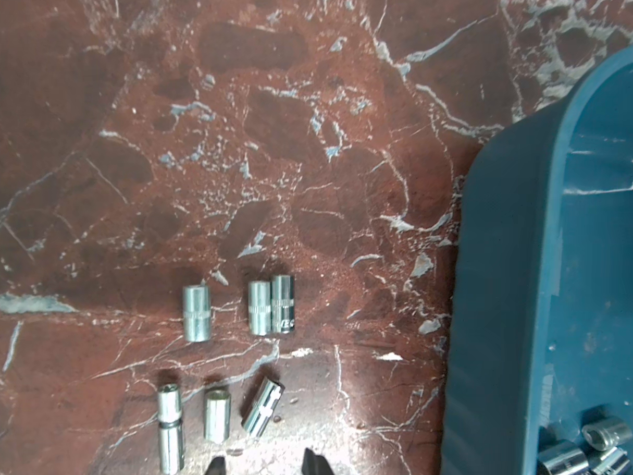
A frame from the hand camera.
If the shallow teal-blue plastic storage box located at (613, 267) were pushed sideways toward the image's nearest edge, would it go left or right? right
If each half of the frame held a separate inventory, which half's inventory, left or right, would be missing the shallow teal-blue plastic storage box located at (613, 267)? left
